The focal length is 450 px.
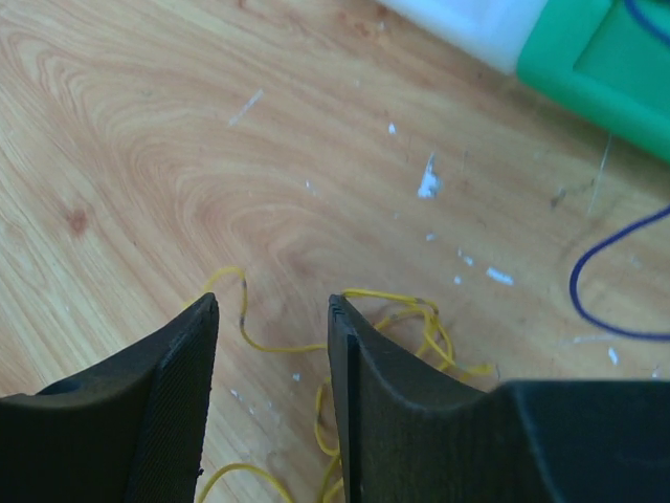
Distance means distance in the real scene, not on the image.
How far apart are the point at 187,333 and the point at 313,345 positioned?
71mm

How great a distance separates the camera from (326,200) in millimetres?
181

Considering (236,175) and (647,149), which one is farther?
(236,175)

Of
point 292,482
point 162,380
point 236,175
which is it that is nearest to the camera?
point 162,380

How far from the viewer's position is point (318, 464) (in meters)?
0.154

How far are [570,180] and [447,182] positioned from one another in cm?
3.9

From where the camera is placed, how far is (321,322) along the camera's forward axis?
168mm

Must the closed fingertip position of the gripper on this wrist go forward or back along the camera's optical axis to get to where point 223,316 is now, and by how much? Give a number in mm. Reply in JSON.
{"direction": "forward", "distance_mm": 32}

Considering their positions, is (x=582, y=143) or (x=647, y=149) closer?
(x=647, y=149)

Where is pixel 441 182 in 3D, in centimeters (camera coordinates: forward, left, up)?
(17.0, -3.9, 2.5)

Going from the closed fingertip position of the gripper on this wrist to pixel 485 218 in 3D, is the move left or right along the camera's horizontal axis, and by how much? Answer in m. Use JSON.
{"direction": "right", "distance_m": 0.072}

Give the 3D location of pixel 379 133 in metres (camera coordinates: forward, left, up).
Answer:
(0.183, -0.017, 0.047)

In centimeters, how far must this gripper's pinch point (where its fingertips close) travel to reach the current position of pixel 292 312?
2.5

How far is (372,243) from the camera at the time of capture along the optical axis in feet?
0.561

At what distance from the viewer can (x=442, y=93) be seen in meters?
0.180

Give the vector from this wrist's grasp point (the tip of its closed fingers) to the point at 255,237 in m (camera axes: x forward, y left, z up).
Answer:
(0.038, 0.013, 0.025)

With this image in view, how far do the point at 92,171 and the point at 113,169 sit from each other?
0.015 m

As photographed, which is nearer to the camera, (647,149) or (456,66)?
(647,149)

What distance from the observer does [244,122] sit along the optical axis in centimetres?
20.5

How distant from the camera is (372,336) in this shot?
0.350ft

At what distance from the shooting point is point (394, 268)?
0.544 feet

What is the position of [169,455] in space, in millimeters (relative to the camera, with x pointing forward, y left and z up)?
(82, 31, -38)

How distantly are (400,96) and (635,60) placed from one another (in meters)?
0.083

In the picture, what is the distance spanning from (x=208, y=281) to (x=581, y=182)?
0.143 metres

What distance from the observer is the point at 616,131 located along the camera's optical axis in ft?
0.436

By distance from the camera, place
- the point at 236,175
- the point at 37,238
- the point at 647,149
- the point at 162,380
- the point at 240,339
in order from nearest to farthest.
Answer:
1. the point at 162,380
2. the point at 647,149
3. the point at 240,339
4. the point at 236,175
5. the point at 37,238

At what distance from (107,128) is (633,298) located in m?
0.244
